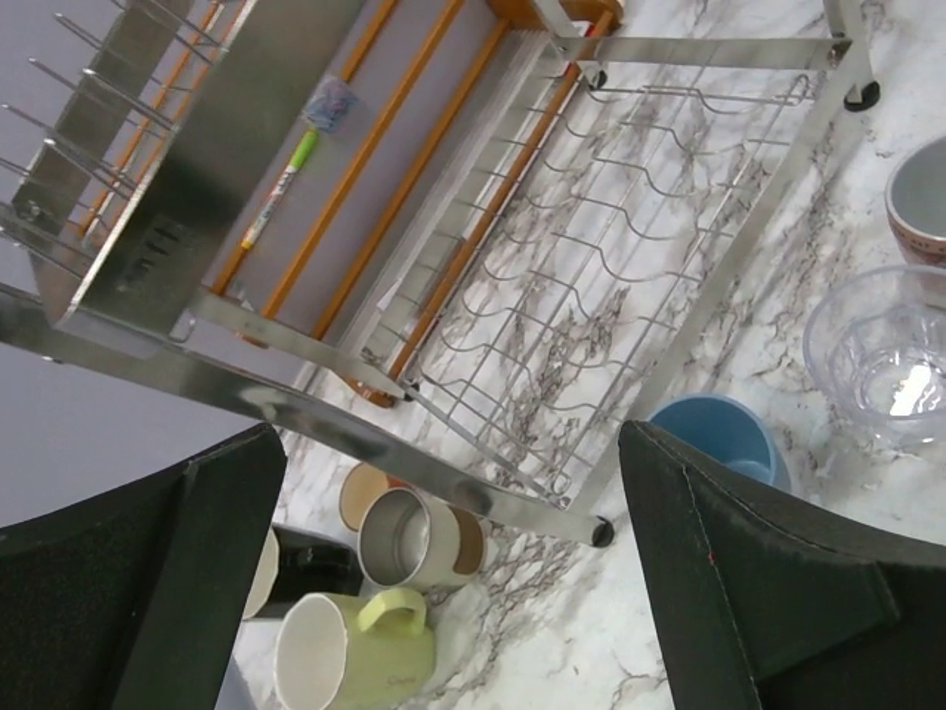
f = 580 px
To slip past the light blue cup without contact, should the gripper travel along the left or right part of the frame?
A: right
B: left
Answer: B: left
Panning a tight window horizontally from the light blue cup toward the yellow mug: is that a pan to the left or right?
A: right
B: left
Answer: B: left
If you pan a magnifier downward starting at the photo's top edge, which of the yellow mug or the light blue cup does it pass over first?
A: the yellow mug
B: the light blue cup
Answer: B: the light blue cup
